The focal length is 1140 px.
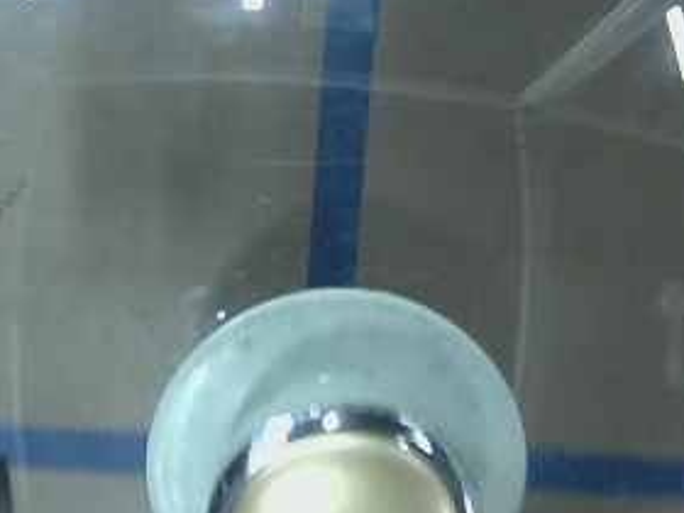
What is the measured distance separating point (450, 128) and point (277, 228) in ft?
0.13

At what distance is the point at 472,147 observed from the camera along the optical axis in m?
0.23

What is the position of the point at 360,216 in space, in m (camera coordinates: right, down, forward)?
(0.004, -0.008, 0.237)

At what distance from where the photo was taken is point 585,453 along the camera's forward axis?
25.3 centimetres

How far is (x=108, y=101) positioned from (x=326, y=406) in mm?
85

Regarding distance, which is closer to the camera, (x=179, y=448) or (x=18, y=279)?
(x=179, y=448)

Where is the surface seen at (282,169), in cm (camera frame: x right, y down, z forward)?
(-1.2, -1.8, 23.4)

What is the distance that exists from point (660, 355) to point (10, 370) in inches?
5.44

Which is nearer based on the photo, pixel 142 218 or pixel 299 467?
pixel 299 467

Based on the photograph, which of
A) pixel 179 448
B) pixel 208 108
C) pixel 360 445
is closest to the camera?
pixel 360 445

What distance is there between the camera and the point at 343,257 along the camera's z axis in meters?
0.24

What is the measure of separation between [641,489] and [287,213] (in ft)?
0.32

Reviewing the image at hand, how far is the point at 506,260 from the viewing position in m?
0.24

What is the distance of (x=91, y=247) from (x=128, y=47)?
0.04 metres

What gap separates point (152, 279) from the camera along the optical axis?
23.8 centimetres

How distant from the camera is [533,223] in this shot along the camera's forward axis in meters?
0.24

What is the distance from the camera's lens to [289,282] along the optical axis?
240mm

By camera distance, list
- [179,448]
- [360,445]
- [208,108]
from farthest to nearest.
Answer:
1. [208,108]
2. [179,448]
3. [360,445]

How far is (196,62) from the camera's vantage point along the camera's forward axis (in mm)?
227

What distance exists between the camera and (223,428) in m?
0.19

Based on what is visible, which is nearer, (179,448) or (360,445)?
(360,445)

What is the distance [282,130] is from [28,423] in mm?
84

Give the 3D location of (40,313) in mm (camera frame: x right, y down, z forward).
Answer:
(-64, 12, 239)
